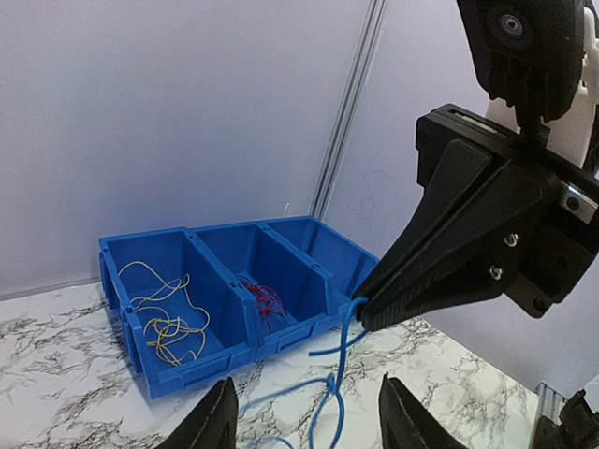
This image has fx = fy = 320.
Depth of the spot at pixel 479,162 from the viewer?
10.7 centimeters

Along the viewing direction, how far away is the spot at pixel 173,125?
49.3 centimeters

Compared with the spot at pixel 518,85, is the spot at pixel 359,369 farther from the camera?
Yes

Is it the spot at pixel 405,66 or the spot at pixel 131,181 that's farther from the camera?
The spot at pixel 405,66

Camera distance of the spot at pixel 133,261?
45.2 centimeters

